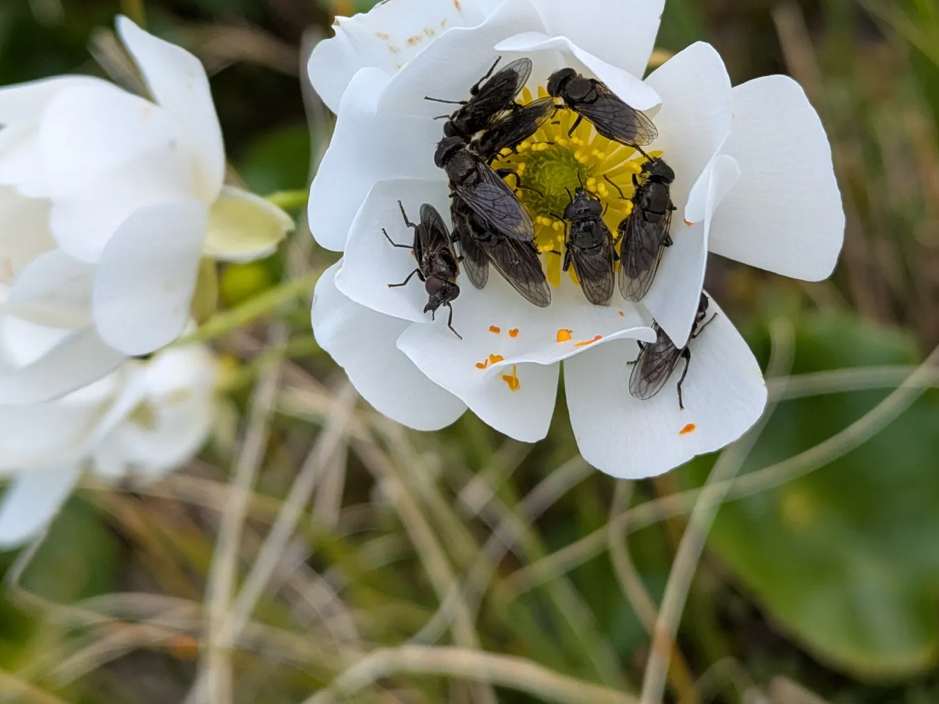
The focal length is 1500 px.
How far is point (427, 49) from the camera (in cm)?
13.2
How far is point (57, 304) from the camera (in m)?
0.146
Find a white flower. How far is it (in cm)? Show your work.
Pixel: (498, 328)
Edges: (342, 17), (760, 392)
Apparent size = √((760 − 342)² + (392 − 17)²) = 562 px
Real size ≈ 5.1 cm
Depth = focal length × real size ÷ apparent size = 1500 × 5.1 ÷ 562 = 13.6 cm
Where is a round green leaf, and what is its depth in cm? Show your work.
Pixel: (877, 512)
Edges: (859, 672), (898, 333)
Apparent size = √((898 − 859)² + (672 − 333)²) = 341 px
Real size ≈ 5.1 cm
Depth = focal length × real size ÷ apparent size = 1500 × 5.1 ÷ 341 = 22.4 cm
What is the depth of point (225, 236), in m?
0.150
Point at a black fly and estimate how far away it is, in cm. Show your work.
Pixel: (491, 222)
Edges: (444, 137), (543, 307)
Apparent size = √((543 − 444)² + (307 − 137)²) = 197 px
Real size ≈ 1.9 cm
Depth = focal length × real size ÷ apparent size = 1500 × 1.9 ÷ 197 = 14.5 cm
